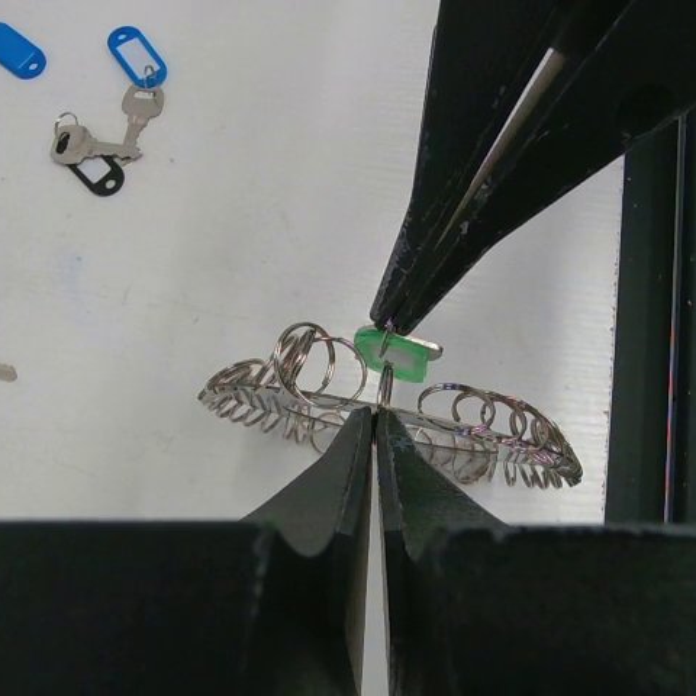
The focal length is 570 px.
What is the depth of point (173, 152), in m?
0.331
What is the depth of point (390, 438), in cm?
12.1
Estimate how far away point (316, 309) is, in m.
0.309
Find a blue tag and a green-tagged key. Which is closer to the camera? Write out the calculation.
Blue tag: at (5, 44), depth ≈ 34.5 cm
Green-tagged key: at (411, 354), depth ≈ 15.0 cm
Depths: 15.0 < 34.5
Closer: green-tagged key
